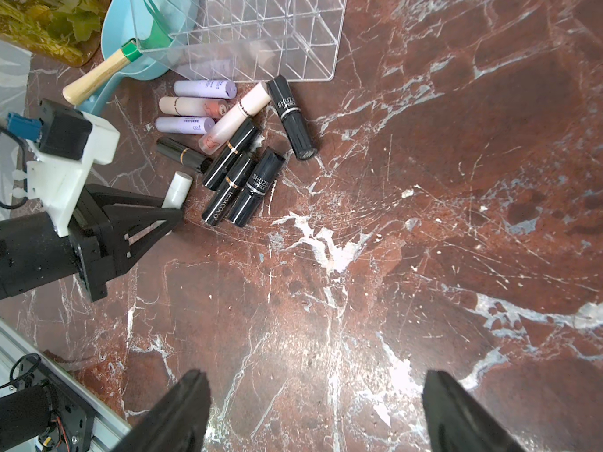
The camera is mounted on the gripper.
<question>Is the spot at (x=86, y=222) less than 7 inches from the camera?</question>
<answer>Nope</answer>
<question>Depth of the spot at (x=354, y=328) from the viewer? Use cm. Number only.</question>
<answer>25</answer>
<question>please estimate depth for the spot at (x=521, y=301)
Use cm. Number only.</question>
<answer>19</answer>
